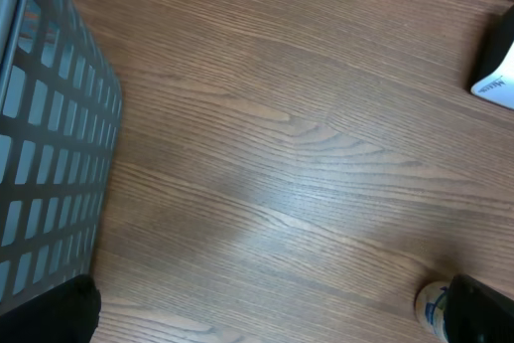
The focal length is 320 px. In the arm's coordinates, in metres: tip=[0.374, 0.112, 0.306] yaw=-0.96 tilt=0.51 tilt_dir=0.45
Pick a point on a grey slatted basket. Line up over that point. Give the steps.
Grey slatted basket: at (27, 147)
Going straight down, the gripper lands at: (233, 218)
Offset right in the image: about -0.122 m
Offset up in the image: about 0.055 m
Image right, in the arm's axes = (cos(yaw), sin(yaw)) = (cos(-0.96), sin(-0.96)) = (0.574, -0.819)
Image up, in the arm's axes = (-sin(yaw), cos(yaw)) = (0.819, 0.574)
Move = offset right * image right + offset up * image up = -0.122 * (0.574, -0.819) + 0.055 * (0.819, 0.574) = (-0.025, 0.131) m
Goal = tip + move = (0.374, 0.112) + (-0.025, 0.131) = (0.349, 0.243) m
Length of the move = sqrt((-0.025)^2 + 0.131^2) = 0.133 m
Lined up before moving (within 0.02 m)? 0.133 >= 0.02, so no
